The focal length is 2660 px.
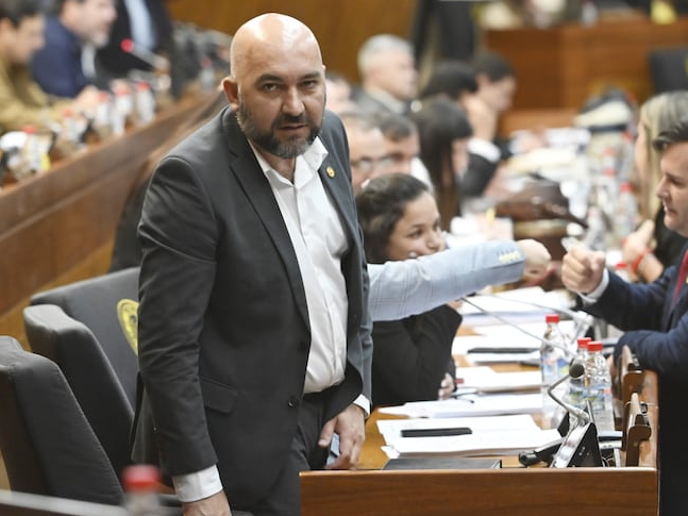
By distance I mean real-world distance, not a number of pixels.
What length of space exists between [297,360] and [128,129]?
870cm

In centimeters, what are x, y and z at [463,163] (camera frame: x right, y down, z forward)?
(55, -44, 1225)

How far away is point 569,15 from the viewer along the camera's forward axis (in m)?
26.4

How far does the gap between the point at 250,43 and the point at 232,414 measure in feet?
2.32

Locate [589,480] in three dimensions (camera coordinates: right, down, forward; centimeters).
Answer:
(42, 38, 454)

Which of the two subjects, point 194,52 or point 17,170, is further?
point 194,52

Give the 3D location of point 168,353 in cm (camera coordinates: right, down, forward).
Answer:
(-32, 17, 486)

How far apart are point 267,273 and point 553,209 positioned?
20.2ft

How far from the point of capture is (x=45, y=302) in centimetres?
638

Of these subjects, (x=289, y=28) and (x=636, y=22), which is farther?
(x=636, y=22)

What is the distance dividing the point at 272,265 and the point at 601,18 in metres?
20.1

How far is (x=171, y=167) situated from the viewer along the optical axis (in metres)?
4.99

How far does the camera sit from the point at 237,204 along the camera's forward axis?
5075 mm

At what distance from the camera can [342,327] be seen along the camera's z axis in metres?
5.40

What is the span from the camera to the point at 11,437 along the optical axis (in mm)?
4950

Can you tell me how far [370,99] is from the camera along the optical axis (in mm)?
15332

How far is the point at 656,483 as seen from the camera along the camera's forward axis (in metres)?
4.52

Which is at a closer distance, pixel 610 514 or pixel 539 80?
pixel 610 514

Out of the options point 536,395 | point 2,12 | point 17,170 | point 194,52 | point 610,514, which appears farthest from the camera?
point 194,52

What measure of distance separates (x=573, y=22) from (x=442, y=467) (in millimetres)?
20423

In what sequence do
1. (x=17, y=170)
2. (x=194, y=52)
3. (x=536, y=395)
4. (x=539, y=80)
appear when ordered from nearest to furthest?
(x=536, y=395), (x=17, y=170), (x=194, y=52), (x=539, y=80)

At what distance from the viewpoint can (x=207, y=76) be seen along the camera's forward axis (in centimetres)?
1769

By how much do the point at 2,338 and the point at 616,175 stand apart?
26.7 feet
